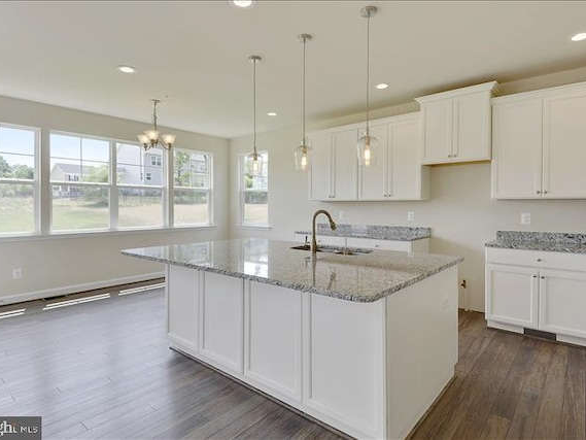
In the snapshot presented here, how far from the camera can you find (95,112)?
5.11m

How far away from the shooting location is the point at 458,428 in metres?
1.96

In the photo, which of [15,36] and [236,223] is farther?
[236,223]

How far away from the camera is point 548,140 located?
10.7ft

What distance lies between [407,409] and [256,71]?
312 cm

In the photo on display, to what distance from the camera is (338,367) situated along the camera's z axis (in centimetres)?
189

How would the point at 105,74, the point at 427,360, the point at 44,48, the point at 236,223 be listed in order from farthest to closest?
the point at 236,223
the point at 105,74
the point at 44,48
the point at 427,360

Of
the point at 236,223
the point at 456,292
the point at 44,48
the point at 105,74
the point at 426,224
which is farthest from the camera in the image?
the point at 236,223

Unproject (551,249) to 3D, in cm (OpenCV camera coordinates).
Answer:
(234, 27, 308)

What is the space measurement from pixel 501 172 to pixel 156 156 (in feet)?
16.9

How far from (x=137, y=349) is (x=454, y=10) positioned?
3639mm

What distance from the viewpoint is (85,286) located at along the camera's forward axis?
5116mm

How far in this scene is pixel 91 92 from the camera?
4174 millimetres

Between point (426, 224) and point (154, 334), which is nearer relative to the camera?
point (154, 334)

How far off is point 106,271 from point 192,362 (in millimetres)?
3247

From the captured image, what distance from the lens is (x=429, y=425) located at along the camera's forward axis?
6.53ft

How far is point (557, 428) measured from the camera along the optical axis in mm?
1940

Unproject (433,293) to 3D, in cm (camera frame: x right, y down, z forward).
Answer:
(89, 46, 217)

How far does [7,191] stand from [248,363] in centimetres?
414

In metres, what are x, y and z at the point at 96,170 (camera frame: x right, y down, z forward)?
(-2.96, -0.74, 5.26)

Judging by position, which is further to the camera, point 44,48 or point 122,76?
point 122,76

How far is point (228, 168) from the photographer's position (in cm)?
703

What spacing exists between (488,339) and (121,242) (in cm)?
514
